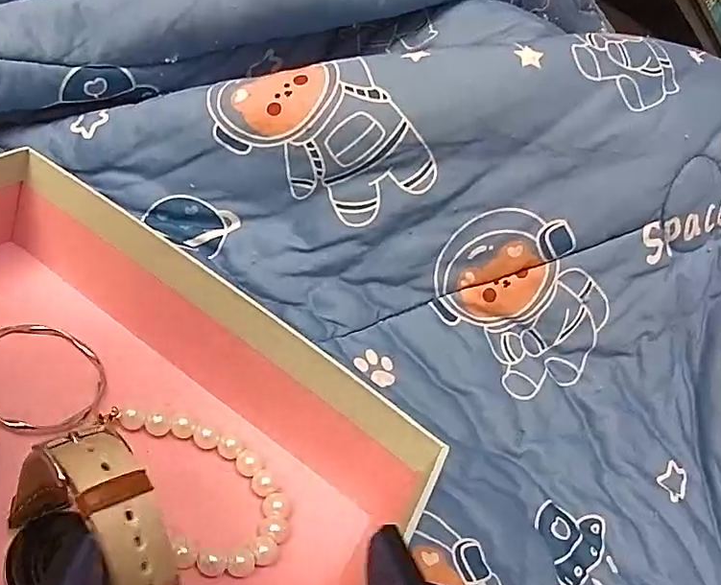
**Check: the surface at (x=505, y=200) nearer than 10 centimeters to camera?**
no

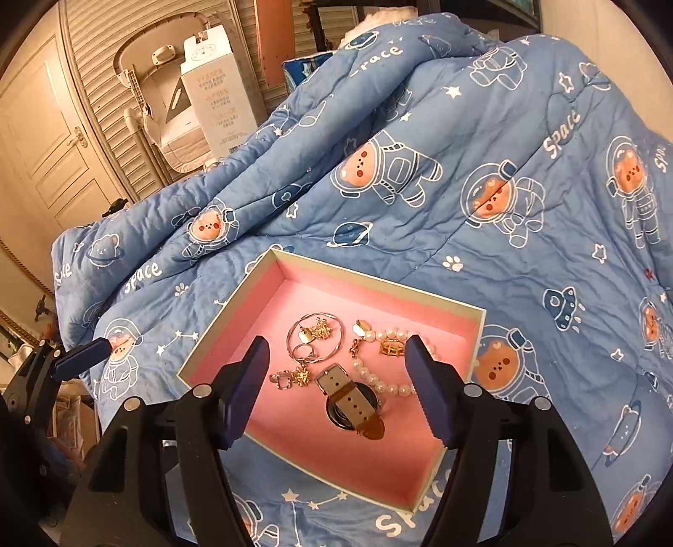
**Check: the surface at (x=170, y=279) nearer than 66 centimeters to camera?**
yes

